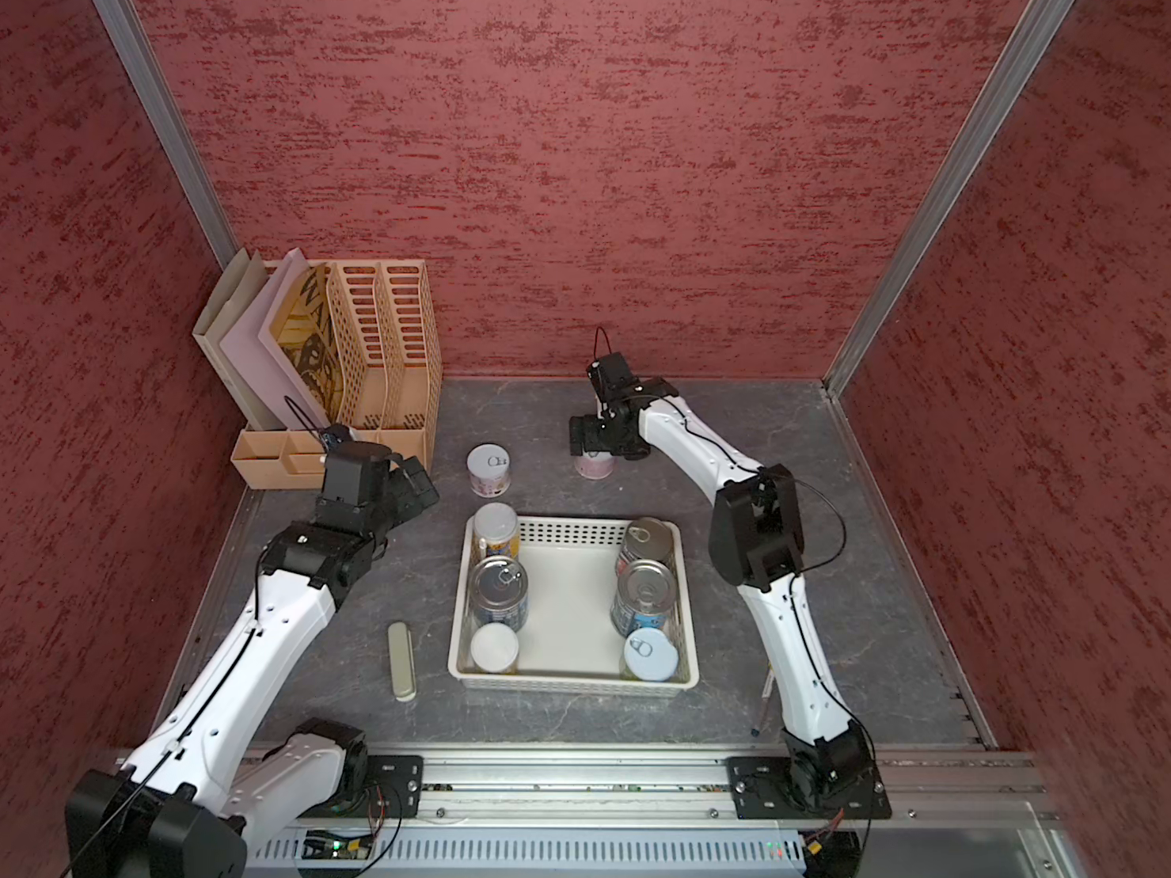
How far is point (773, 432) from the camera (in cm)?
114.8
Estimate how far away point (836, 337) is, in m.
1.188
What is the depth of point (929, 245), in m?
0.985
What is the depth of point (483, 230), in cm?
100.0
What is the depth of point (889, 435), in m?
1.099
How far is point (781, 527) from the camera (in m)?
0.650
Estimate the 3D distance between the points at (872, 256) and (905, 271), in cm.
6.2
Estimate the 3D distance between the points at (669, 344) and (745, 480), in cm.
60.7
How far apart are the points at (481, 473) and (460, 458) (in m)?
0.089
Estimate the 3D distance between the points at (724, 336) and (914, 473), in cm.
42.6
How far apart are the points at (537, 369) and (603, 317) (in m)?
0.193
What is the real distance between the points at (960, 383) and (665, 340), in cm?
50.8
